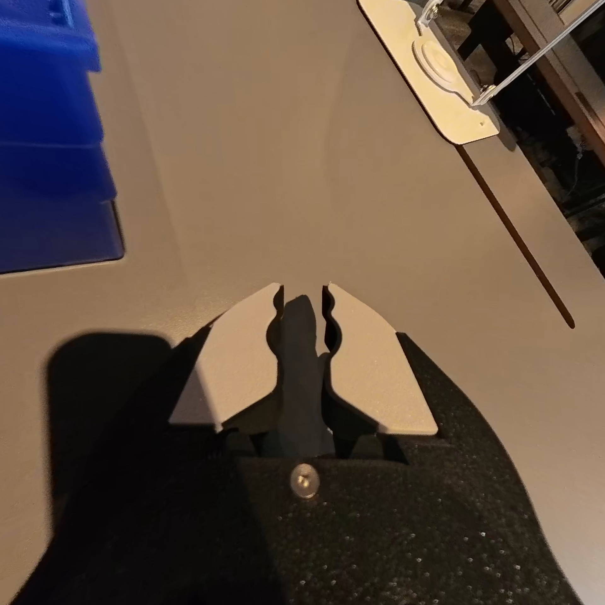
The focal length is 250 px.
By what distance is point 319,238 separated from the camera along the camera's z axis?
0.185 m

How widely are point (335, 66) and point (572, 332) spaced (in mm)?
395

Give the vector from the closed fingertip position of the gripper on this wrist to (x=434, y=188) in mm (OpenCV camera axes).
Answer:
(138, -109, 122)

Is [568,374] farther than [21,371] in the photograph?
Yes

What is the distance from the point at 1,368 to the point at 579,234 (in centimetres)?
210.5

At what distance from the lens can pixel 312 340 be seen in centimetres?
16.1

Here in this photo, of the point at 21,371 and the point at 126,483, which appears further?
the point at 21,371

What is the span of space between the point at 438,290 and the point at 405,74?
10.62 inches

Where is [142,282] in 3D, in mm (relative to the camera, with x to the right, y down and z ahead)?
(-82, -10, 131)

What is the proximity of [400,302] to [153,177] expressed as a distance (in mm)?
187

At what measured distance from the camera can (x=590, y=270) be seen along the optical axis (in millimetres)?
369

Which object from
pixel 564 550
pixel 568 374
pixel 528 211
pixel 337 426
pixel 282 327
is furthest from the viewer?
pixel 528 211

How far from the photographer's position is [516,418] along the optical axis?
0.712 feet

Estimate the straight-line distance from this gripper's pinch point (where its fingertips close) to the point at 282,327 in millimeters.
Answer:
31

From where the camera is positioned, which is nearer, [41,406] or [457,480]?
[457,480]

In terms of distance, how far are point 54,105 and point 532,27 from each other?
1.783 meters

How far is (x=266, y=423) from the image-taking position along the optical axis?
7.5 cm

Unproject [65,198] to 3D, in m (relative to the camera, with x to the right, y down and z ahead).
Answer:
(-0.077, -0.034, 0.082)

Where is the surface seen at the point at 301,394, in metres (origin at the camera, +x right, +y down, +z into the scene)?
(0.000, 0.054, 0.148)

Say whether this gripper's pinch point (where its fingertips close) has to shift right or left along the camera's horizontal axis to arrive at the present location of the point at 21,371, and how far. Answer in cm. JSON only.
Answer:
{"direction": "left", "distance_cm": 11.4}

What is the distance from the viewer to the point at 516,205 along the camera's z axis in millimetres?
330

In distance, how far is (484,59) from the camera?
290.5cm

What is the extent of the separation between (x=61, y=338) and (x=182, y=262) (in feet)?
0.205

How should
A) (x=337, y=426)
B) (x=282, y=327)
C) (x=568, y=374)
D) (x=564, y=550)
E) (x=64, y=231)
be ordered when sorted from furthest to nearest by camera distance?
(x=568, y=374) → (x=564, y=550) → (x=282, y=327) → (x=64, y=231) → (x=337, y=426)

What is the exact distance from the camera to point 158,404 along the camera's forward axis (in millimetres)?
66

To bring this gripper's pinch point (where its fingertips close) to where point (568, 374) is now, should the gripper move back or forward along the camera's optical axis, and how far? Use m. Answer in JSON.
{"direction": "forward", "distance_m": 0.126}

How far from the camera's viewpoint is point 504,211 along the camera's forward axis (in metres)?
0.314
